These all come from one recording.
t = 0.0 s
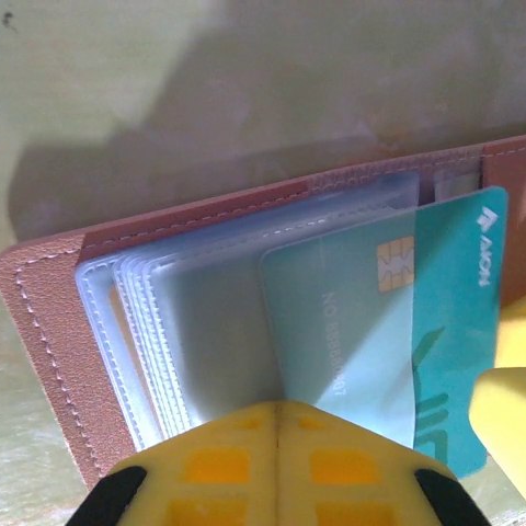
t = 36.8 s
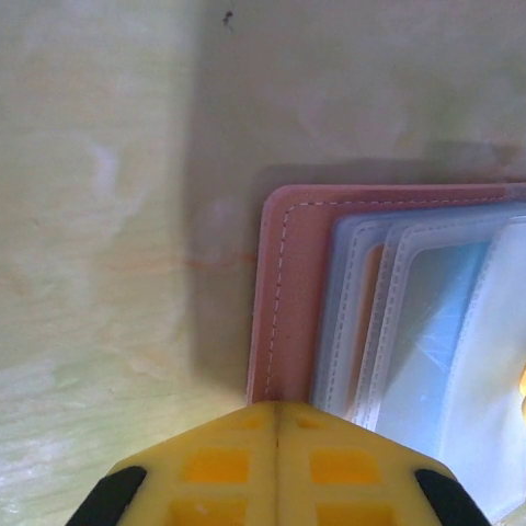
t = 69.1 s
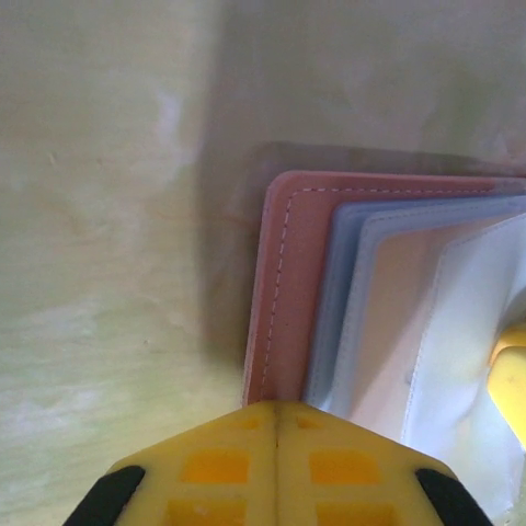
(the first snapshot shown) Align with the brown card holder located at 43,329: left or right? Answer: Left, I think.
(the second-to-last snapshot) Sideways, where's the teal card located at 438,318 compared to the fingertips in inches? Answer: Roughly 1.4 inches right.
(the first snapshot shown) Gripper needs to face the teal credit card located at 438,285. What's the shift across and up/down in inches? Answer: 1.3 inches right and 0.9 inches up should do it.
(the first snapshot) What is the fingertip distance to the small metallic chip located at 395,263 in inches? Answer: The gap is 1.5 inches.
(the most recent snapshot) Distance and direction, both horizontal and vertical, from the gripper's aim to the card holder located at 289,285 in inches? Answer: Approximately 0.1 inches right and 1.1 inches up.
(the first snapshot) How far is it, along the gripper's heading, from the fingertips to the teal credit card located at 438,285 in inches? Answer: The teal credit card located at 438,285 is 0.4 inches ahead.
